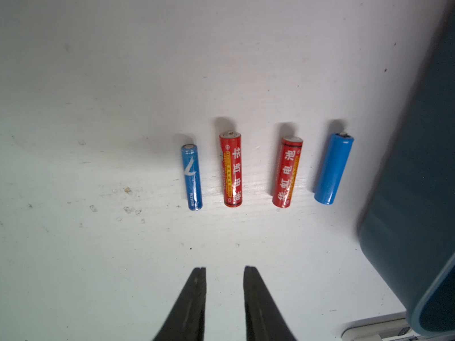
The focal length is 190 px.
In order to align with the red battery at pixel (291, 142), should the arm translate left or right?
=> right
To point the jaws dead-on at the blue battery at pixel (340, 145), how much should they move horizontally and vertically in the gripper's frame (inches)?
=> 2.9 in to the right / 1.8 in up
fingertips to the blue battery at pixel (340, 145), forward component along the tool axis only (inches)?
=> 2.2 in
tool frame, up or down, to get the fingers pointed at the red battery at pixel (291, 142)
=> up
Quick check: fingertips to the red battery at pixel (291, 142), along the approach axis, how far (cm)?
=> 5.1 cm
